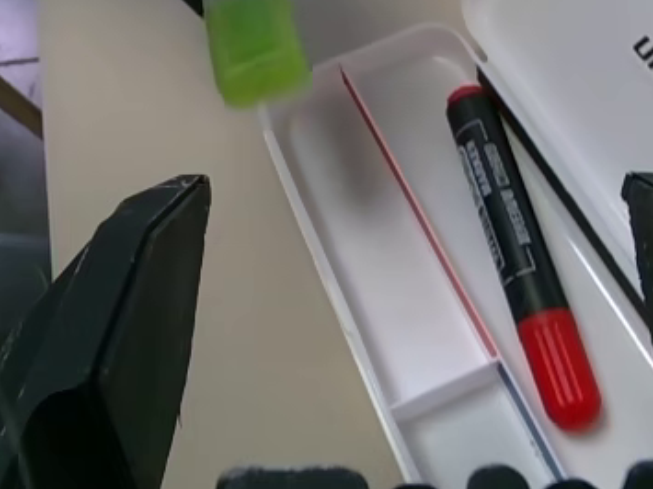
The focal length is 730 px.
**For this photo, is the tray or the marker closer to the camera?**
the marker

**Can you estimate how long the marker is, in m?**
about 0.124 m

**What's the grasp width for the marker, in m?**
about 0.017 m

